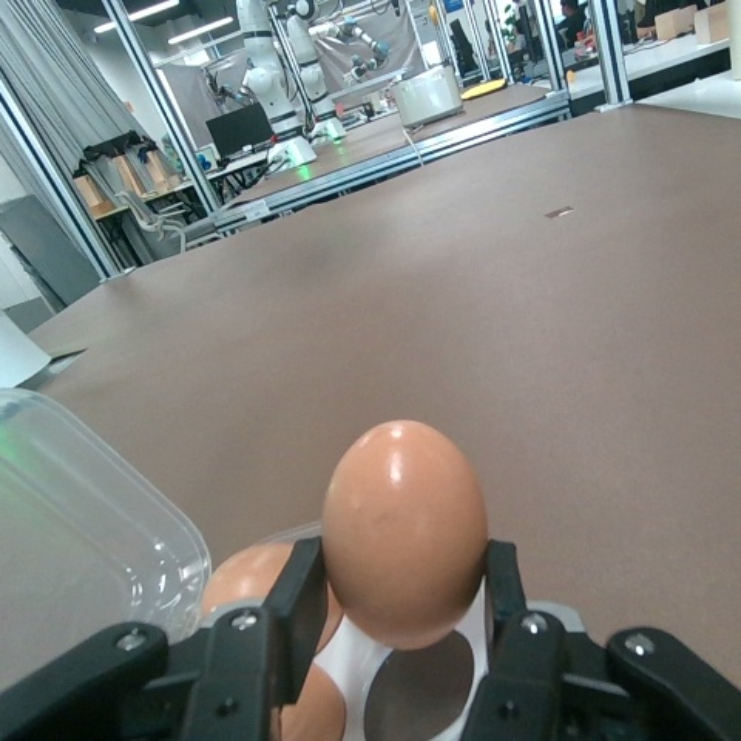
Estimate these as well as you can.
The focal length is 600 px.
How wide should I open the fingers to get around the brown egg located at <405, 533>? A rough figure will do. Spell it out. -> Forty-one millimetres
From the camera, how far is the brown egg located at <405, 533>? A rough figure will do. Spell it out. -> One hundred thirty-nine millimetres
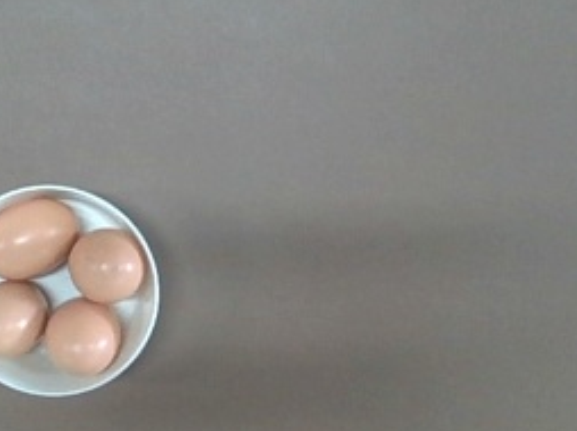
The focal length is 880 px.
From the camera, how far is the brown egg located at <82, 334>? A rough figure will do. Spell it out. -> Four hundred eighty-eight millimetres
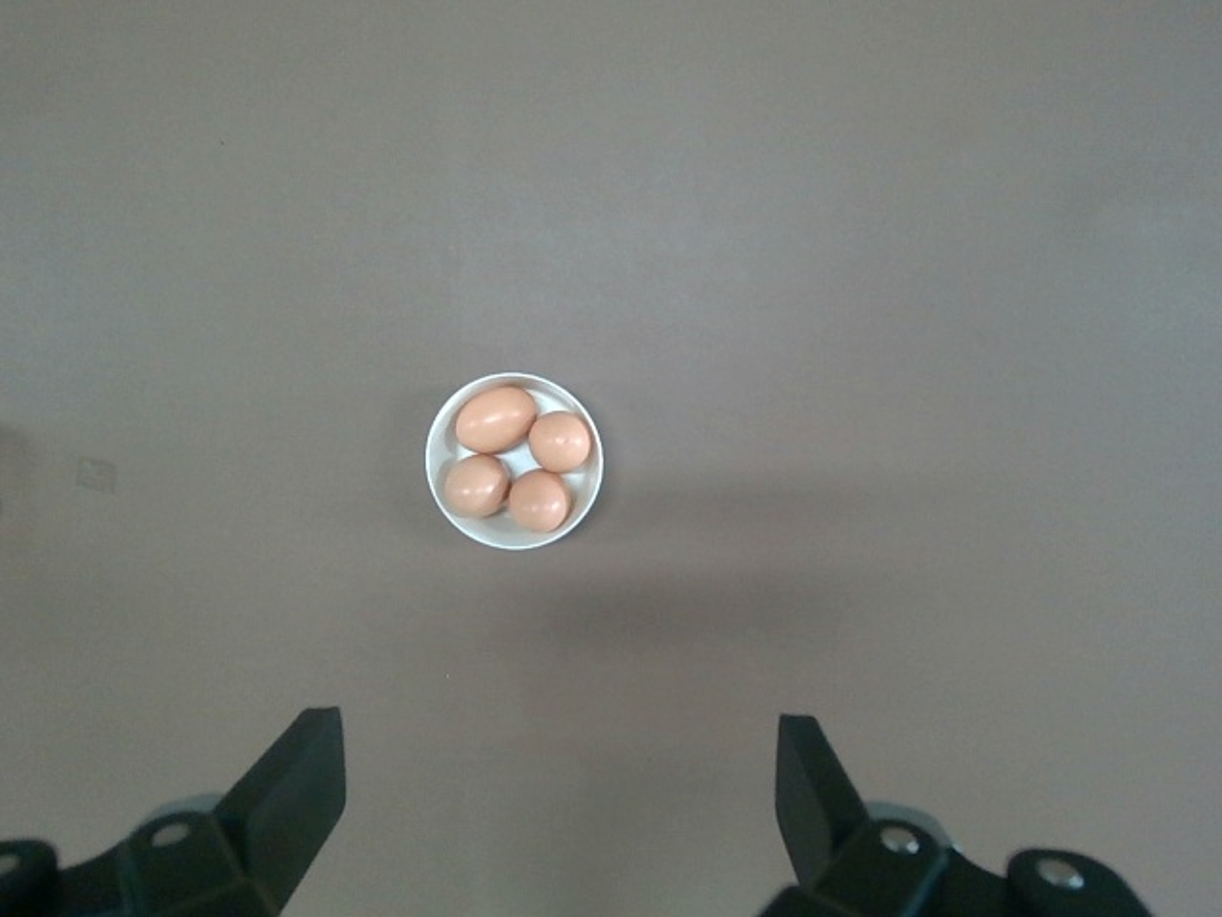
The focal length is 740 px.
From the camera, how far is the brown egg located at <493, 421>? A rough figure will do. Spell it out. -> Five hundred one millimetres
